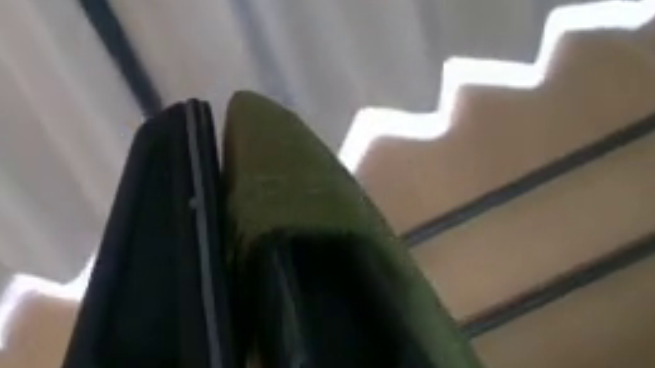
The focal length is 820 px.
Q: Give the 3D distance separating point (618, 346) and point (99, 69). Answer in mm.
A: Around 741 mm, point to point.
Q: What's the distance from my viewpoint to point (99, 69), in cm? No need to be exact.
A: Somewhere near 101 cm.
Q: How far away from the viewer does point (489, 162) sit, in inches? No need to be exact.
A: 52 in, roughly.
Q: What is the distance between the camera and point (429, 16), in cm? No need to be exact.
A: Close to 120 cm.
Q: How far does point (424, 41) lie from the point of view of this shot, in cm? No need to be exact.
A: The depth is 122 cm.
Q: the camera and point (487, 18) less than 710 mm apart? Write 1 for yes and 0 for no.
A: 0
